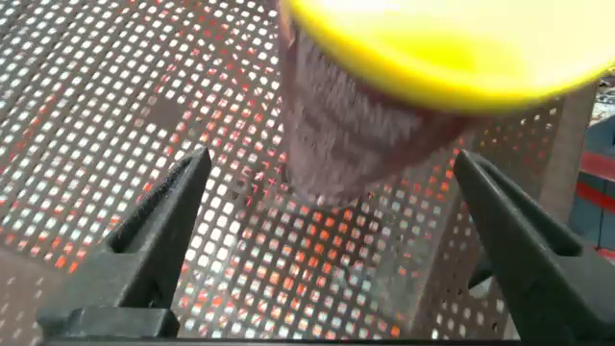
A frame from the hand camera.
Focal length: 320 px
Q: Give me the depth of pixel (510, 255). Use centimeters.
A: 9.1 centimeters, roughly.
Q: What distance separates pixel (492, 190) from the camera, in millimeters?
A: Its depth is about 102 millimeters.
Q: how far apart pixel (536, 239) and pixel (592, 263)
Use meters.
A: Just about 0.012 meters.
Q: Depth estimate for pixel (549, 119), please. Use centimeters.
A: Looks like 21.2 centimeters.
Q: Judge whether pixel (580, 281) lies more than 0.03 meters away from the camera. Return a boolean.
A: true
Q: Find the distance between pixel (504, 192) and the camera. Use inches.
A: Looks like 3.9 inches.
